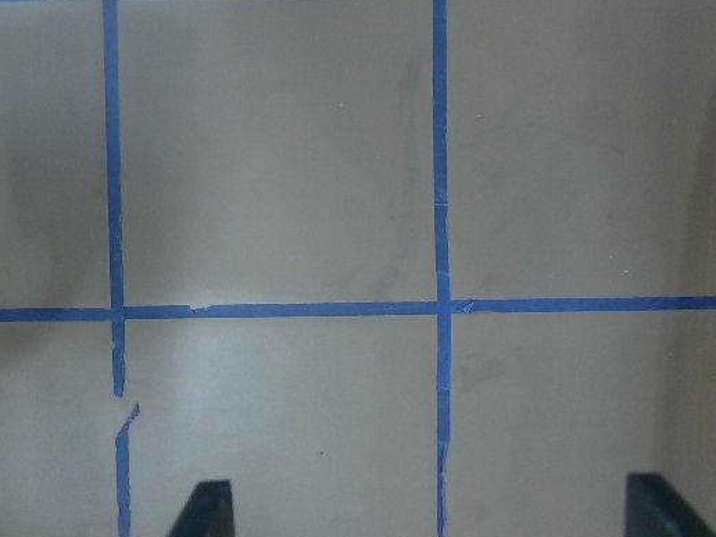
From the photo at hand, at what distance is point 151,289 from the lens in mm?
481

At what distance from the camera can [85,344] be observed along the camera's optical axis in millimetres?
485

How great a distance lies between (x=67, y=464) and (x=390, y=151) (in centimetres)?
33.6

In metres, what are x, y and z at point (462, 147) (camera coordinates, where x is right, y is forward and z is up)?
(0.076, 0.467, 0.088)

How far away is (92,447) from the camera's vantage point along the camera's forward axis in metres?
0.490

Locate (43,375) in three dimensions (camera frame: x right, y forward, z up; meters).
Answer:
(-0.234, 0.488, -0.080)

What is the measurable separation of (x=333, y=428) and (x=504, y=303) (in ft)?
0.516

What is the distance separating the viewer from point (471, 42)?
46.1 centimetres

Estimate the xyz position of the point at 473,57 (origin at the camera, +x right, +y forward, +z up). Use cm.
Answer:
(8.4, 46.2, 15.3)

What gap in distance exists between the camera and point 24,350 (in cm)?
48.7

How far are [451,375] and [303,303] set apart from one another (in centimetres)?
12.2

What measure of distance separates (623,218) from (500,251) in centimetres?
9.3

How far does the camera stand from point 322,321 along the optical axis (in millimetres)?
479

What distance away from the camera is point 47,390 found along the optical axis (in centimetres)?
48.9

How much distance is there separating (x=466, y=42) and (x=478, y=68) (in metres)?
0.021

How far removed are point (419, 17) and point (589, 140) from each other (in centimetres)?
15.2

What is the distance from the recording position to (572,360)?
0.473 metres

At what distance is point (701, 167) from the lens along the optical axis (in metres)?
0.461
